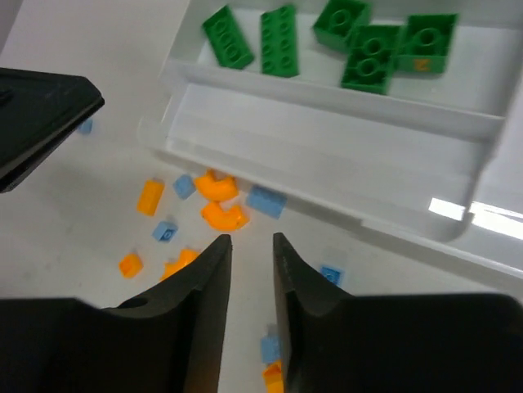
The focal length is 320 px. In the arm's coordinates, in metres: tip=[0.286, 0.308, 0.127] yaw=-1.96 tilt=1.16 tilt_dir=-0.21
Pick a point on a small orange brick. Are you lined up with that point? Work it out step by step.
Small orange brick: at (131, 265)
Where the gripper would land if it went straight down: (308, 256)
Offset right in the image ≈ -0.163 m
Offset up in the image ≈ -0.002 m
Image right, in the arm's axes = (cos(yaw), sin(yaw)) = (cos(-1.96), sin(-1.96)) = (-0.379, -0.925)
Image up, in the arm's axes = (-sin(yaw), cos(yaw)) = (0.925, -0.379)
Move = offset right * image right + offset up * image up = -0.163 * (-0.379, -0.925) + (-0.002) * (0.925, -0.379) = (0.060, 0.152) m
Target = tip + move = (0.286, 0.308) + (0.060, 0.152) = (0.346, 0.460) m
Distance to move = sqrt(0.060^2 + 0.152^2) = 0.163 m
Lined up (within 0.02 m)? 0.163 >= 0.02, so no
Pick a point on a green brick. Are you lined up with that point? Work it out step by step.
Green brick: at (233, 53)
Where the gripper would land if it went straight down: (308, 256)
Offset right in the image ≈ -0.056 m
Offset up in the image ≈ 0.182 m
Image right, in the arm's axes = (cos(yaw), sin(yaw)) = (cos(-1.96), sin(-1.96)) = (-0.379, -0.925)
Image up, in the arm's axes = (-sin(yaw), cos(yaw)) = (0.925, -0.379)
Move = offset right * image right + offset up * image up = -0.056 * (-0.379, -0.925) + 0.182 * (0.925, -0.379) = (0.190, -0.017) m
Target = tip + move = (0.286, 0.308) + (0.190, -0.017) = (0.476, 0.291) m
Distance to move = sqrt(0.190^2 + (-0.017)^2) = 0.191 m
Lined up (within 0.02 m)? 0.191 >= 0.02, so no
